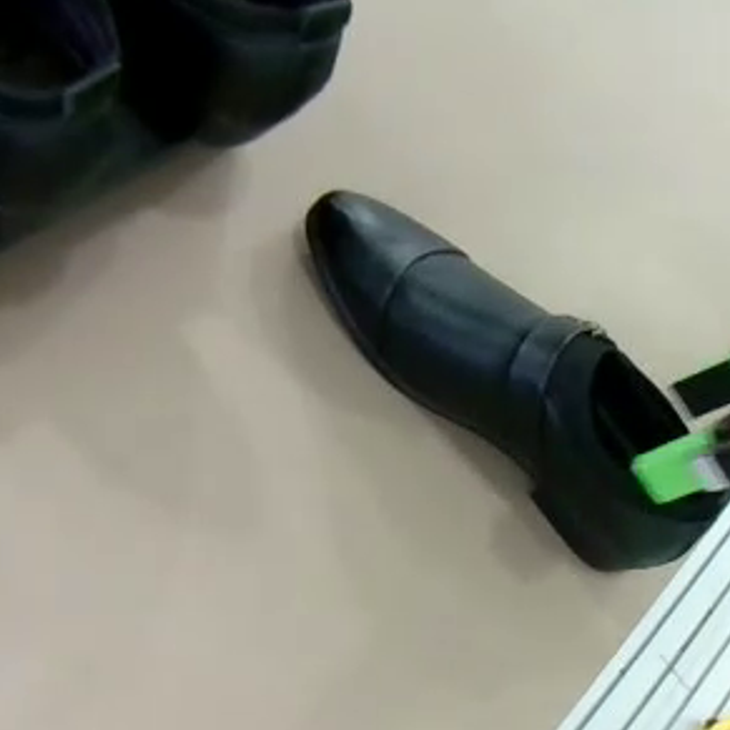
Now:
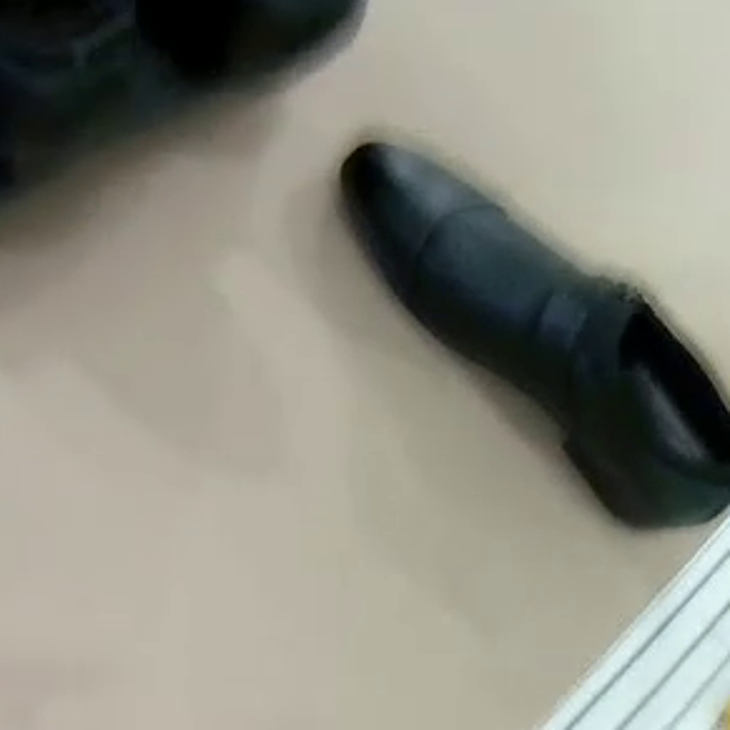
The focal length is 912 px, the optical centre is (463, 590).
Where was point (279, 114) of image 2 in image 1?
[242, 175]
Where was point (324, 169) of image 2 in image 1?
[289, 224]
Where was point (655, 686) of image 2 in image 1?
[622, 727]
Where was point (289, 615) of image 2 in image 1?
[279, 672]
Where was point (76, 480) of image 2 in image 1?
[59, 543]
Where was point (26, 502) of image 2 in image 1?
[9, 568]
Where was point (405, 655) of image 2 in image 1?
[394, 707]
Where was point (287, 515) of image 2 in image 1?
[271, 572]
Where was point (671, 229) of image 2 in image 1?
[618, 280]
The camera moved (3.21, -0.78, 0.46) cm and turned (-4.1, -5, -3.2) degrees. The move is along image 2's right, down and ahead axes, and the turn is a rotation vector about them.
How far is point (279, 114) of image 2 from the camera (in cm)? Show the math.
In image 1: (242, 175)
Lens distortion: too large to triangulate
Depth ~ 45.2 cm
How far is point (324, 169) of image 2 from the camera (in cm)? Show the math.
In image 1: (289, 224)
Lens distortion: too large to triangulate
Depth ~ 46.1 cm
